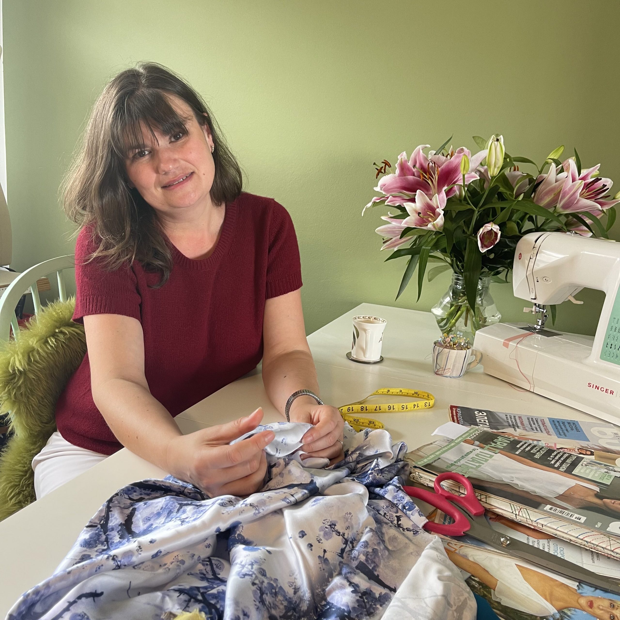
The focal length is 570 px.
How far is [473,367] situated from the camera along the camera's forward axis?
1.34 metres

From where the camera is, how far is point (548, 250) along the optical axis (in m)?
1.17

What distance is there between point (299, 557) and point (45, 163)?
7.36 feet

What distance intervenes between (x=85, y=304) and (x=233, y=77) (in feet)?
3.78

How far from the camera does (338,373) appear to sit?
1284 millimetres

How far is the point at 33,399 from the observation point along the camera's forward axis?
1.26 metres

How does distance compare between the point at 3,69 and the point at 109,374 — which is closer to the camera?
the point at 109,374

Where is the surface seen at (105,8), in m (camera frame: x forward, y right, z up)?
(2.08, -0.75, 1.11)

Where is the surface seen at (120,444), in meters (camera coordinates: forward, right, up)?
(1.19, -0.40, -0.28)

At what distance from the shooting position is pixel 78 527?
69cm

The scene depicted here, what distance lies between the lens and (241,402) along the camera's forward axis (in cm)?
112

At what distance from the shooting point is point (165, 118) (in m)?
1.15

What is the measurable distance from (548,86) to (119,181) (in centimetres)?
116

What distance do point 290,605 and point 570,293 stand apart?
93cm

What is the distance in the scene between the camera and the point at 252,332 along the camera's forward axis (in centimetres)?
134

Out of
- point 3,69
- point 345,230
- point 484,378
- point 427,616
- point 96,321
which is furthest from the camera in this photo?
point 3,69

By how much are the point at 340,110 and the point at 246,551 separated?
1.51 meters

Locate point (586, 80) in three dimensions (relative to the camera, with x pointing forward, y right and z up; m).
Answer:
(1.50, 0.73, 0.61)

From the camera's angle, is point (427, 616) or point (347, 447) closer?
point (427, 616)

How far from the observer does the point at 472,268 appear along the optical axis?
127cm

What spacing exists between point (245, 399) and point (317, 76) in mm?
1152

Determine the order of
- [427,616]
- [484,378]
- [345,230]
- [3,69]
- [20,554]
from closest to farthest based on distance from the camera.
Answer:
1. [427,616]
2. [20,554]
3. [484,378]
4. [345,230]
5. [3,69]
